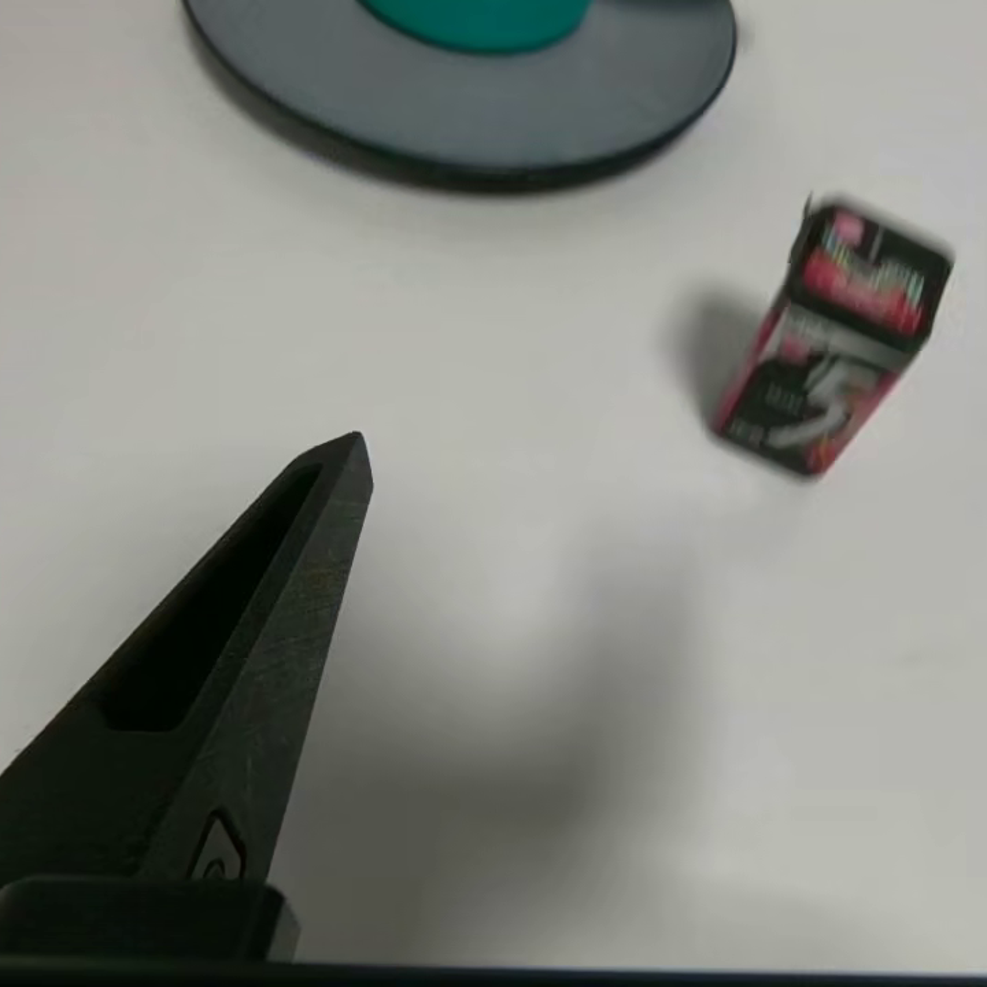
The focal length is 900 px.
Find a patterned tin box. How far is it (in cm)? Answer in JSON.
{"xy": [832, 339], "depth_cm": 23.9}
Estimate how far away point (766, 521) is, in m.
0.28
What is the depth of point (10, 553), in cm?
22.6
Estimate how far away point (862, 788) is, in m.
0.24
